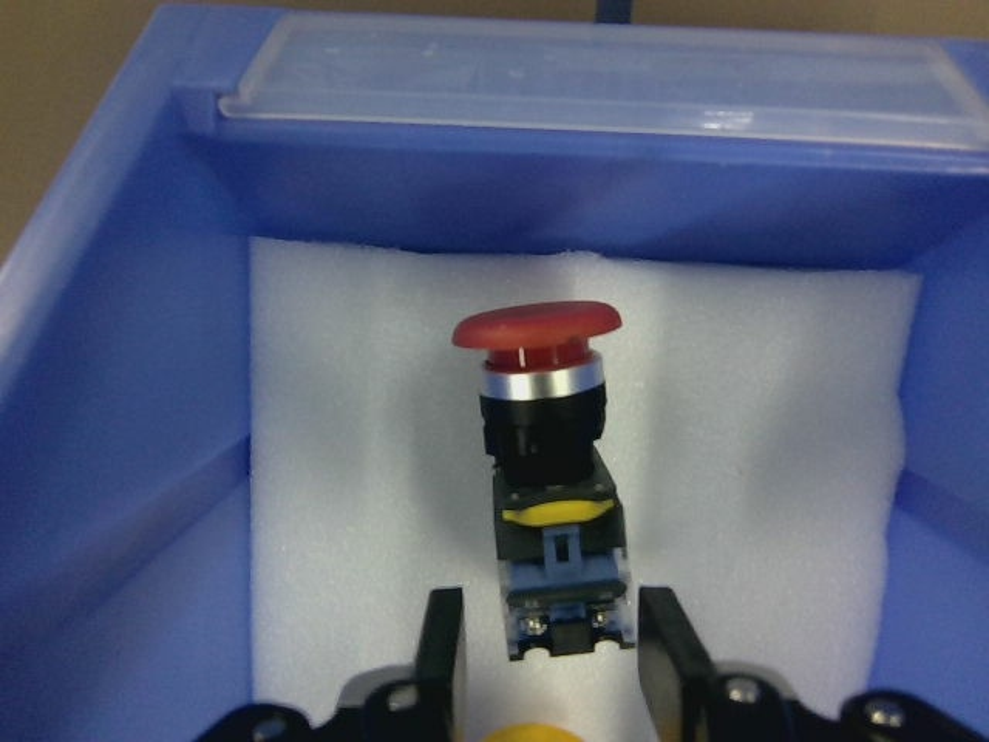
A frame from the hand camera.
the move, not forward, that aims the claw at the red-capped button at (541, 435) in inches?
Answer: Left: 0.1 inches, then up: 1.8 inches
Give me the depth of the red-capped button at (541, 435). (in inches)
Answer: Roughly 6.3 inches
